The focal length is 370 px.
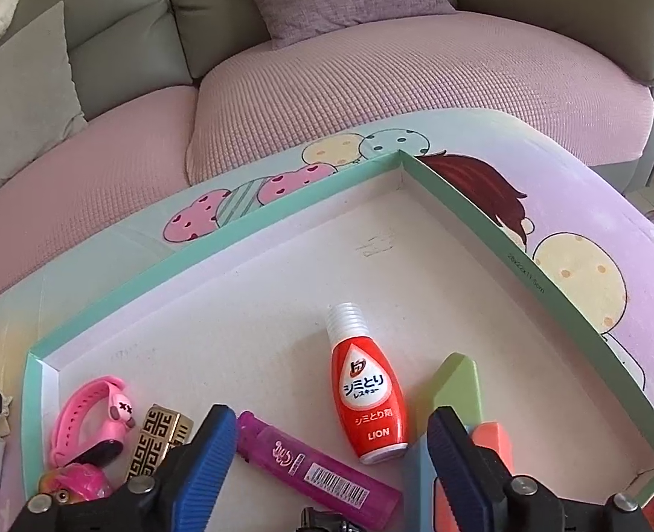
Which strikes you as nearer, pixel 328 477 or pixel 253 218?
pixel 328 477

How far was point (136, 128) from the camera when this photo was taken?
1.744 ft

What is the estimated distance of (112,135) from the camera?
53.5 cm

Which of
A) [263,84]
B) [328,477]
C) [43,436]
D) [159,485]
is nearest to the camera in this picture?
[159,485]

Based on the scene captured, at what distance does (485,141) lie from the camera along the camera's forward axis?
275 millimetres

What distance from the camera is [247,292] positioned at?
8.43 inches

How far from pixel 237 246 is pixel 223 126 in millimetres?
275

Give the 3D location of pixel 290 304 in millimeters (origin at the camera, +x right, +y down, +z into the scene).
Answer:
(-20, 21, 202)

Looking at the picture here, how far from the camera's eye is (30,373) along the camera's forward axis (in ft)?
0.596

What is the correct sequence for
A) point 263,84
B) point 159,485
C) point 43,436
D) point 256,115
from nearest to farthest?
point 159,485 < point 43,436 < point 256,115 < point 263,84

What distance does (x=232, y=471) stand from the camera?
0.484ft

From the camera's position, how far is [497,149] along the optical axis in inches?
10.41

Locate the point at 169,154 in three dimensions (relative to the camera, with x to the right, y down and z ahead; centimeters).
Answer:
(-21.0, -15.5, 45.4)

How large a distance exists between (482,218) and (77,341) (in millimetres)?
259

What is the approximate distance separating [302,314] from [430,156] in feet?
0.522

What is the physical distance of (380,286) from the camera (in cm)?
19.7

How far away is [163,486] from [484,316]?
6.26 inches

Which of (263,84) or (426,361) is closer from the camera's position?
(426,361)

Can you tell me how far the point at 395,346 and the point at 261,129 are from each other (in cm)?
31.7

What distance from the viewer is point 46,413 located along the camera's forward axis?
0.580 ft

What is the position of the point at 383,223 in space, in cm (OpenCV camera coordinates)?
(3.4, -2.6, 22.7)

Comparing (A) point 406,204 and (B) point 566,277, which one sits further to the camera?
(A) point 406,204

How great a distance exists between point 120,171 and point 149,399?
0.356 metres
